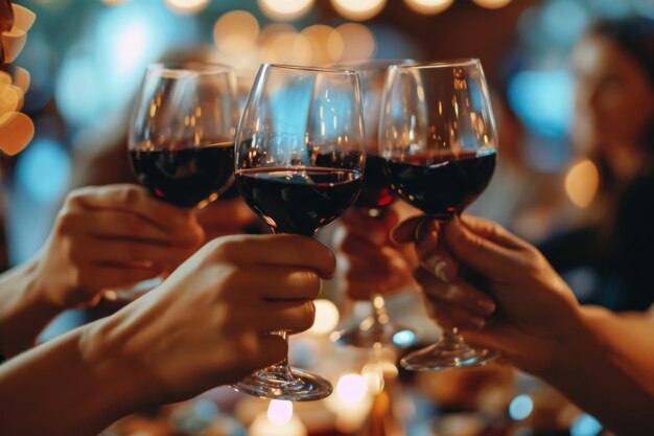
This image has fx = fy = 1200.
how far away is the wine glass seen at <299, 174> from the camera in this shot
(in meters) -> 0.759
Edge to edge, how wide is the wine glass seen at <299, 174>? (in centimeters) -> 7.9
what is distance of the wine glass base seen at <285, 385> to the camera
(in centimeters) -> 76.6
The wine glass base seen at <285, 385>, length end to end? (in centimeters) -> 6.4
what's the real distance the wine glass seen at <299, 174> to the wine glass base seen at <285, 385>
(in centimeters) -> 13.5
